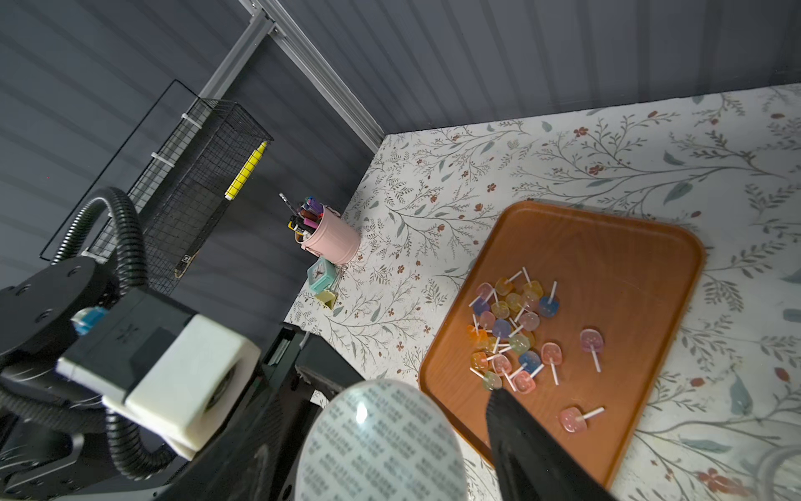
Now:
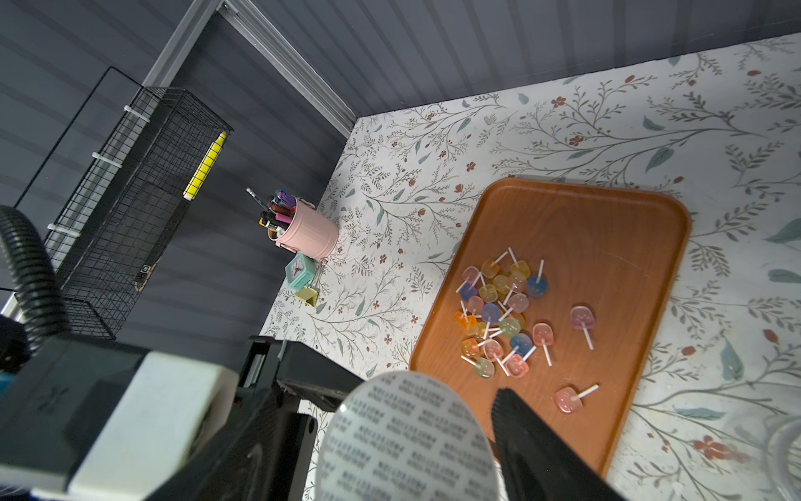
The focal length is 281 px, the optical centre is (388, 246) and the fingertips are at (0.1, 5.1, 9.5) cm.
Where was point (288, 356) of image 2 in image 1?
[308, 347]
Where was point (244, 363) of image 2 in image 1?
[271, 344]
